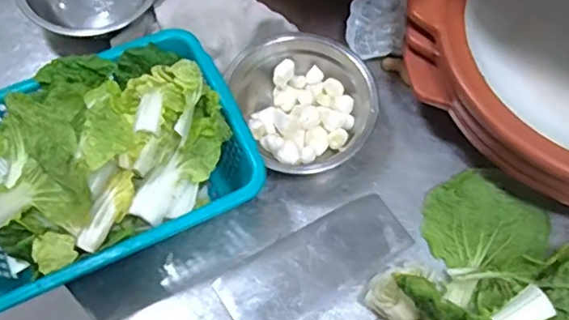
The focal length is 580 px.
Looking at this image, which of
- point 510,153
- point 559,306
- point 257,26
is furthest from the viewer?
point 257,26

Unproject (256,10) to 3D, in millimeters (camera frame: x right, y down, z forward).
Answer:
(-33, -179, 701)

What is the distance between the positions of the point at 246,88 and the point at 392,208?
0.721 feet

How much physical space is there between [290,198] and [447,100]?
0.672 feet

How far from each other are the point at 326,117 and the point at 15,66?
40.4 cm

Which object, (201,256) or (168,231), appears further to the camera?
(201,256)

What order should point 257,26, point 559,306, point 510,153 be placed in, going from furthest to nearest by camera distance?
point 257,26
point 510,153
point 559,306

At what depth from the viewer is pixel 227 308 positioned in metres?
0.597

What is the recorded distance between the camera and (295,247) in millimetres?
623

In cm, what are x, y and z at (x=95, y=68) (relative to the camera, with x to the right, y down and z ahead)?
(-19.8, -9.6, 62.1)

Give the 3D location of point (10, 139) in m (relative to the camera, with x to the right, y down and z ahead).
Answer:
(-0.255, -0.019, 0.556)

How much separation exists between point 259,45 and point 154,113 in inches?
7.34

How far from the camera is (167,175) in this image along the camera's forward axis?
22.91 inches

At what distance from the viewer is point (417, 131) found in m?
0.694

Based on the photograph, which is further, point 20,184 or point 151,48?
point 151,48

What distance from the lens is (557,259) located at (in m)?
0.528

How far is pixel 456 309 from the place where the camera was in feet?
1.520

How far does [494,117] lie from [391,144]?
12.8 cm

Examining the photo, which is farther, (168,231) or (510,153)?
(510,153)

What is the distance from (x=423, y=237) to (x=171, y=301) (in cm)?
27.7

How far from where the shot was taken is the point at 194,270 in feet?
2.082

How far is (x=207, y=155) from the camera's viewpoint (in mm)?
583

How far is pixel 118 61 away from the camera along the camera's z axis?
63.2 centimetres
